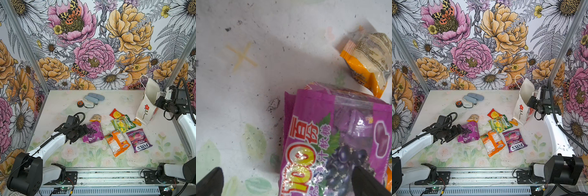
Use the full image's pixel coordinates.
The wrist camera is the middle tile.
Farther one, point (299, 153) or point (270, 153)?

Point (270, 153).

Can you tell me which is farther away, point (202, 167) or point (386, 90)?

Point (386, 90).

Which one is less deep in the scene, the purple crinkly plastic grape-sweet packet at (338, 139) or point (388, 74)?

The purple crinkly plastic grape-sweet packet at (338, 139).

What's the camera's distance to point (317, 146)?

4.7 inches.

